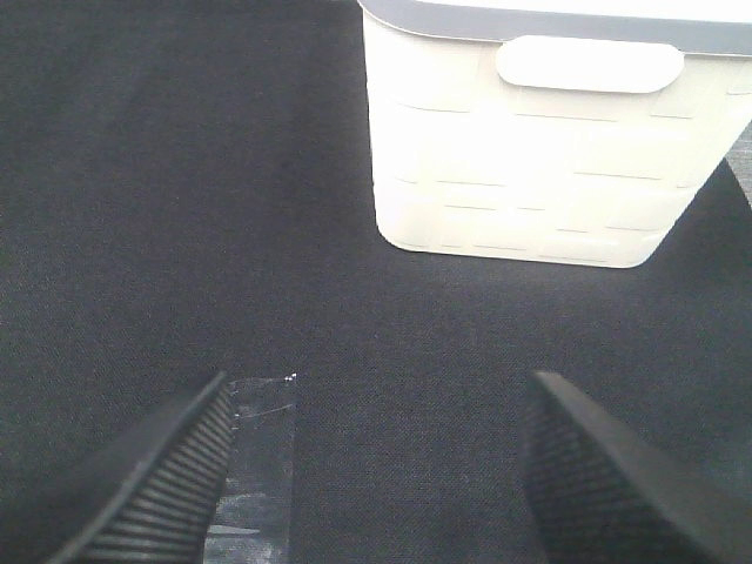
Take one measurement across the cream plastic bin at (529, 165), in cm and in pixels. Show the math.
True span ≈ 20.1 cm
Opposite edges: (370, 133), (740, 133)
Apparent span = 740 − 370 = 370 px
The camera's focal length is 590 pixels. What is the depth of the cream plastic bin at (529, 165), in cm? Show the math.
Distance = focal length × true span ÷ apparent span = 590 × 20.1 ÷ 370 = 32.1 cm
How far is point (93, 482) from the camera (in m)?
0.076
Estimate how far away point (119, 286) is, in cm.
42.5
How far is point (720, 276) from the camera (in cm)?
45.0
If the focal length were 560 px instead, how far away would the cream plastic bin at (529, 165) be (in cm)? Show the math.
Distance = focal length × true span ÷ apparent span = 560 × 20.1 ÷ 370 = 30.4 cm
